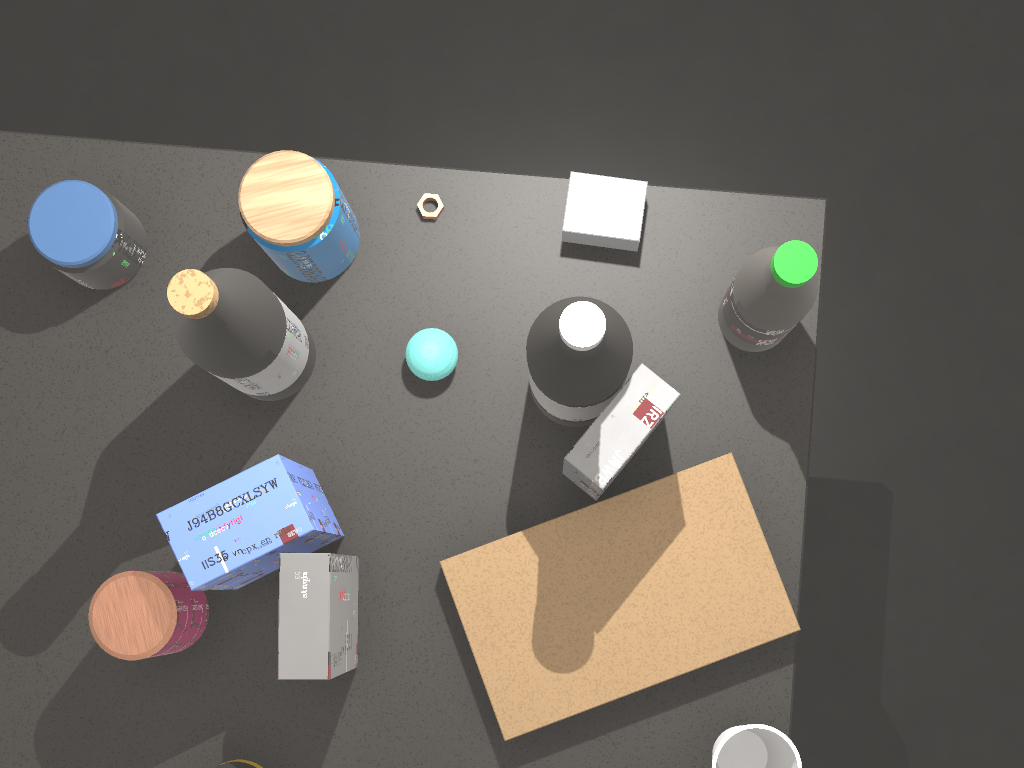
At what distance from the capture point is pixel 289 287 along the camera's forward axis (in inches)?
53.36

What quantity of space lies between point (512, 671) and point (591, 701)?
0.066m

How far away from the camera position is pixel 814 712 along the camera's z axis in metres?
2.112

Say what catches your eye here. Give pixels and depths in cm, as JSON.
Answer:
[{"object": "can", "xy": [147, 614], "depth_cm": 120.5}, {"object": "bottle", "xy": [769, 296], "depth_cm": 117.0}]

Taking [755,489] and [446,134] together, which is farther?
[446,134]

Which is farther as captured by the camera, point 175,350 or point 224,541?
point 175,350

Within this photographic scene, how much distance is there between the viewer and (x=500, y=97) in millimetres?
2220

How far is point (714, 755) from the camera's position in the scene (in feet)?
3.955

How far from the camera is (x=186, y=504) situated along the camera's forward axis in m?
1.164

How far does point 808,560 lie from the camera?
2135 mm

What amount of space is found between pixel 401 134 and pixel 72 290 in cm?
92.2

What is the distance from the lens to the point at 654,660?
4.199 feet

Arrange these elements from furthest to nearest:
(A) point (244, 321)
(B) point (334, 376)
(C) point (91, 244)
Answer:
(B) point (334, 376)
(C) point (91, 244)
(A) point (244, 321)

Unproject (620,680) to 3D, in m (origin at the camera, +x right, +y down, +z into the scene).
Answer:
(0.085, 0.233, 1.279)

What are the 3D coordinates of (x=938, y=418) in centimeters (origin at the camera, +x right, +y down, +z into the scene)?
(56.4, 4.6, 215.3)

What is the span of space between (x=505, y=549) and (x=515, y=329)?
0.185 m

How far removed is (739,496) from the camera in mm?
1293

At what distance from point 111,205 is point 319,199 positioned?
17.9 centimetres
